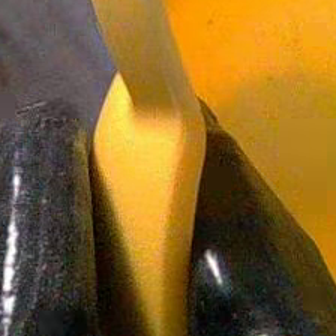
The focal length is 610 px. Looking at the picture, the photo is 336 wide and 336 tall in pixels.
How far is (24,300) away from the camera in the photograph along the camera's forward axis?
5.8 cm

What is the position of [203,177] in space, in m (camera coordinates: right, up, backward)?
(0.004, -0.001, -0.068)

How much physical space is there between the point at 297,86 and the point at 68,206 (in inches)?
3.35

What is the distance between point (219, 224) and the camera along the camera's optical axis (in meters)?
0.065

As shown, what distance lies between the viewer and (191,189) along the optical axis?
0.066m

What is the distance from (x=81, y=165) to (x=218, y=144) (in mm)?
16

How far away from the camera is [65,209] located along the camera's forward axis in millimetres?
65

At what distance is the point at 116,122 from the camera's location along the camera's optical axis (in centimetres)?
7.4

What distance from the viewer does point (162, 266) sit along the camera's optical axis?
65 mm

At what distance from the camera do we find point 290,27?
0.133 meters

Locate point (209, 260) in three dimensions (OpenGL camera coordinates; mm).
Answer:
(4, -9, -64)

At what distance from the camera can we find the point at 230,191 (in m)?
0.067

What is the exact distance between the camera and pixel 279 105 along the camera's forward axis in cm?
13.6

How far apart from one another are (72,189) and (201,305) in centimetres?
1.8

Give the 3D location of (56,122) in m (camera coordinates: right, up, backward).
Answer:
(-0.014, 0.006, -0.074)

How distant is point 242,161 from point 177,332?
0.020 meters

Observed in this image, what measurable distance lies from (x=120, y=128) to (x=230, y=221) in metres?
0.018
